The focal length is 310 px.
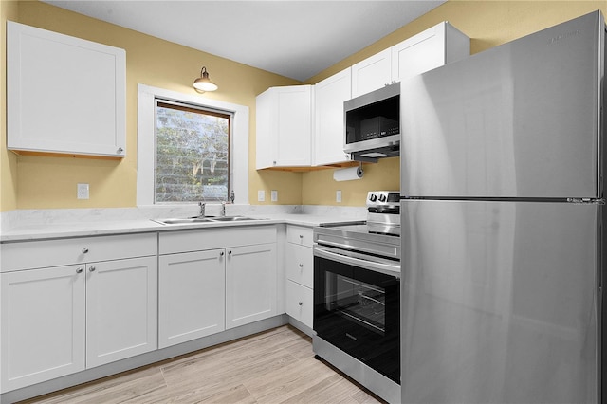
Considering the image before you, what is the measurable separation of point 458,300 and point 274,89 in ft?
8.24

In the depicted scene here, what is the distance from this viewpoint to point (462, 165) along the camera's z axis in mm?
1298

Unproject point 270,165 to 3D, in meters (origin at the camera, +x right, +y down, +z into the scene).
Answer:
(-0.33, -0.37, 3.09)

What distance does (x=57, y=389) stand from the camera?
71.3 inches

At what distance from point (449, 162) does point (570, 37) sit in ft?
1.83

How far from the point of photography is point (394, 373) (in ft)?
5.35

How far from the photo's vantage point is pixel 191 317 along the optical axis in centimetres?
221

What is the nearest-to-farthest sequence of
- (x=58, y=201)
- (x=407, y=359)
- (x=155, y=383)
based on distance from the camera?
1. (x=407, y=359)
2. (x=155, y=383)
3. (x=58, y=201)

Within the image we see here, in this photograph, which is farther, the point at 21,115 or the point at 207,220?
the point at 207,220

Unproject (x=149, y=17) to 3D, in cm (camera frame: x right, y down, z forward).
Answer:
(-122, -146, 241)

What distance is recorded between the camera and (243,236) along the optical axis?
8.10ft

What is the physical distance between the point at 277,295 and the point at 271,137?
152cm

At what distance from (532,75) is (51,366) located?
8.97 feet

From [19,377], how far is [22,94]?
5.50 ft

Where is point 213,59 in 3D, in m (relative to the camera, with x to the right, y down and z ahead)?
(-0.89, -1.41, 3.02)

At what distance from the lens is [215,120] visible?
3115mm

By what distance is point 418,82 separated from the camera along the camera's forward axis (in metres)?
1.46

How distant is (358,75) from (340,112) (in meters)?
0.33

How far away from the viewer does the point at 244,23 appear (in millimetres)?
2482

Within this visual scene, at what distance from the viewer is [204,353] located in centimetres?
227

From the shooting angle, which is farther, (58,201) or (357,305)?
(58,201)

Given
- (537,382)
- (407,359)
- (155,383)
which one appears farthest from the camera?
(155,383)
